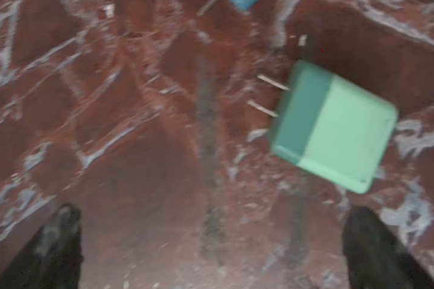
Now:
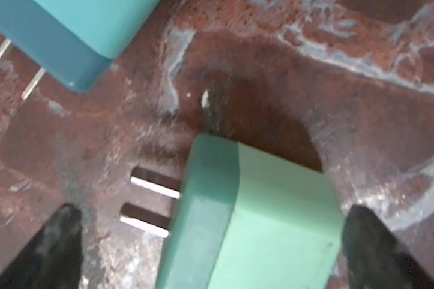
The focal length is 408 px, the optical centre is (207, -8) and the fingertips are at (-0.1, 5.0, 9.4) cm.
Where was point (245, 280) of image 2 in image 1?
[332, 139]
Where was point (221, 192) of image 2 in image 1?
[321, 78]
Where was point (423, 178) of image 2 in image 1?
out of view
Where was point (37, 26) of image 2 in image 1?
out of view
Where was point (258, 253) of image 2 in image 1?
[342, 120]
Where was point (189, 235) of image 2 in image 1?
[296, 109]
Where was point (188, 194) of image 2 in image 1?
[296, 84]
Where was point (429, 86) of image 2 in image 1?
out of view
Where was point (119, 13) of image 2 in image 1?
out of view
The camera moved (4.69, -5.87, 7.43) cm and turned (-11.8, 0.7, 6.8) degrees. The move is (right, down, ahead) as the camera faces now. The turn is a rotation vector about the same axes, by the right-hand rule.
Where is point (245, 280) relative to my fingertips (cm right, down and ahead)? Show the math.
In image 1: (332, 139)
Lens distortion: small
Corrected for the turn = (332, 139) rotated by (11.8, -0.7, -6.8) degrees = (332, 35)
Disparity in y = 35 - 280 = -245 px
Pixels from centre = 35 - (-8) = 43 px
Depth = (focal length × move down - pixels from centre × move ahead) / disparity = (408 × (-5.87) - 43 × 7.43) / (-245) = (-2394.96 - 319.49) / (-245) = -2714.45 / (-245) = 11.1 cm
Right of the camera ≈ 1.1 cm
Down from the camera ≈ 7.4 cm
From the fingertips = (right, down, depth) - fingertips = (1.1, 7.4, 11.1) - (-0.1, 5.0, 9.4) = (1.2, 2.4, 1.7) cm
Between the fingers? no
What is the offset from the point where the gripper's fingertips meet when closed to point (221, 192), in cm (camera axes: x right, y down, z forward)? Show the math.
In image 1: (321, 78)
Lens distortion: small
Corrected for the turn = (321, 78) rotated by (11.8, -0.7, -6.8) degrees = (318, -21)
Disparity in y = -21 - 192 = -213 px
Pixels from centre = -21 - (-8) = -13 px
Depth = (focal length × move down - pixels from centre × move ahead) / disparity = (408 × (-5.87) - (-13) × 7.43) / (-213) = (-2394.96 - (-96.59)) / (-213) = -2298.37 / (-213) = 10.8 cm
Right of the camera ≈ 0.4 cm
Down from the camera ≈ 5.0 cm
From the fingertips = (right, down, depth) - fingertips = (0.4, 5.0, 10.8) - (-0.1, 5.0, 9.4) = (0.5, 0.0, 1.4) cm
Between the fingers? maybe
